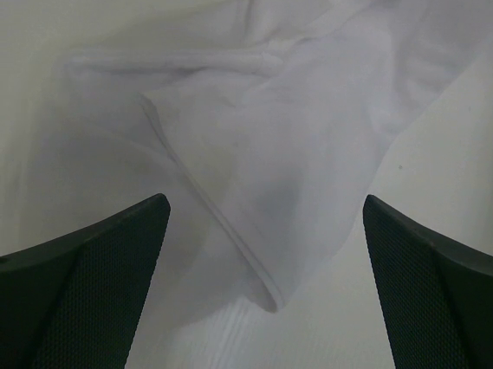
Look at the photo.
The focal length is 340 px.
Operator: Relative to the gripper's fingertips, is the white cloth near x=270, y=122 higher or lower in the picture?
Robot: higher
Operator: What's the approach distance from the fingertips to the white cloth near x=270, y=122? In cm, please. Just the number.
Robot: 10.0
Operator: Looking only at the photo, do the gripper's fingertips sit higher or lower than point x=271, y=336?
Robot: higher
